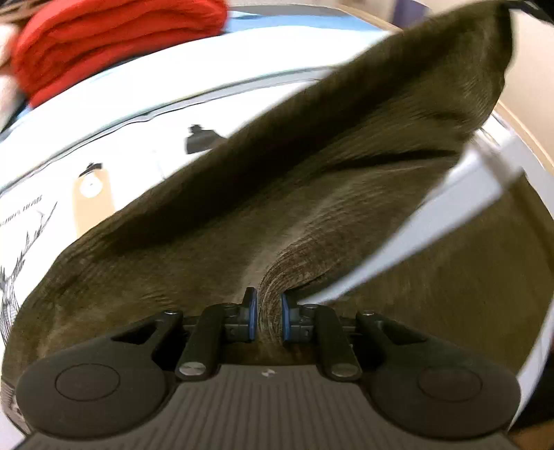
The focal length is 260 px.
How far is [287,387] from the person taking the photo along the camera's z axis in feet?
0.177

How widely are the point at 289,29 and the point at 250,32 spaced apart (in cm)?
13.2

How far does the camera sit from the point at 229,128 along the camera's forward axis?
33.9 cm

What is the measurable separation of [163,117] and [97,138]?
11.4 cm

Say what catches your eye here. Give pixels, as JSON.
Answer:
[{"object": "pants", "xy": [312, 194]}]

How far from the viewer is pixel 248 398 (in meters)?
0.050

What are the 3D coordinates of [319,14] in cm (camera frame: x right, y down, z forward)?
(22.0, -96.0, 82.8)

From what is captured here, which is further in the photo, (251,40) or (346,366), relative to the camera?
(251,40)

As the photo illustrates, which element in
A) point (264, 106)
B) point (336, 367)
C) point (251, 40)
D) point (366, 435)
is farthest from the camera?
point (251, 40)

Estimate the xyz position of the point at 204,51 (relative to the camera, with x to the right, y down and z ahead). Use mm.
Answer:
(-151, -412, 472)

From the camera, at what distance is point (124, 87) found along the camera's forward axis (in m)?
0.391

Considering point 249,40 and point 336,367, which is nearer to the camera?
point 336,367

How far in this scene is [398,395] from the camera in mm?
46

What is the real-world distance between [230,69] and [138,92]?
18.2cm

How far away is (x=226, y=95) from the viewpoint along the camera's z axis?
385 mm

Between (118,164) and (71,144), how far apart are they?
12.9 cm

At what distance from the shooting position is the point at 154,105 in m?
0.358

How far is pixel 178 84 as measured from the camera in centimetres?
39.2
